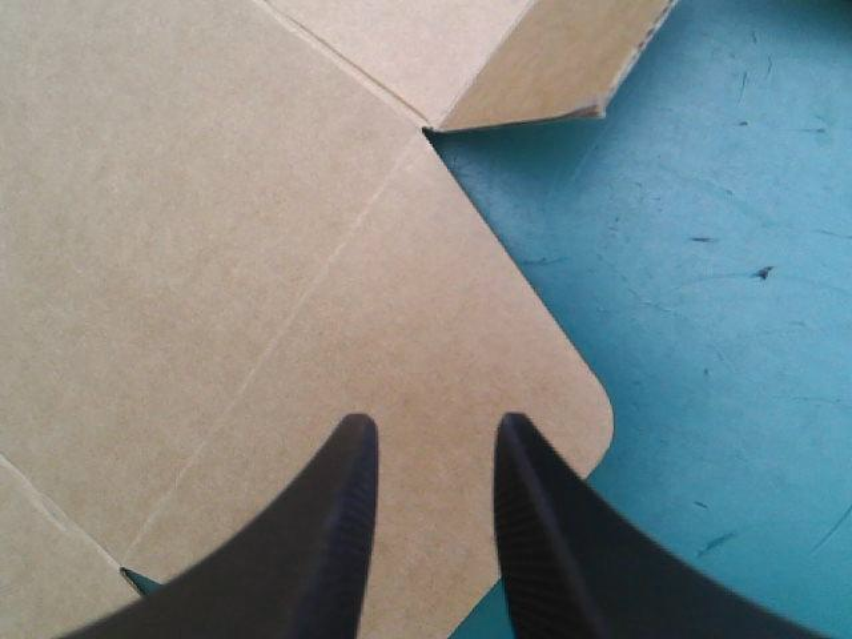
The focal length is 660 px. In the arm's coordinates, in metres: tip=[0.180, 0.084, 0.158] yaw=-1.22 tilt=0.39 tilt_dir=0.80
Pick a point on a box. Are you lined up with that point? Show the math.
Box: at (201, 240)
Where the gripper would land: (472, 393)
Offset right in the image ≈ -0.088 m
Offset up in the image ≈ 0.045 m
Image right, in the arm's axes = (cos(yaw), sin(yaw)) = (cos(-1.22), sin(-1.22)) = (0.344, -0.939)
Image up, in the arm's axes = (-sin(yaw), cos(yaw)) = (0.939, 0.344)
Move = offset right * image right + offset up * image up = -0.088 * (0.344, -0.939) + 0.045 * (0.939, 0.344) = (0.012, 0.098) m
New position = tip + move = (0.180, 0.084) + (0.012, 0.098) = (0.192, 0.182) m
Length of the move = sqrt(0.012^2 + 0.098^2) = 0.099 m
Lined up (within 0.02 m)? 0.099 >= 0.02, so no
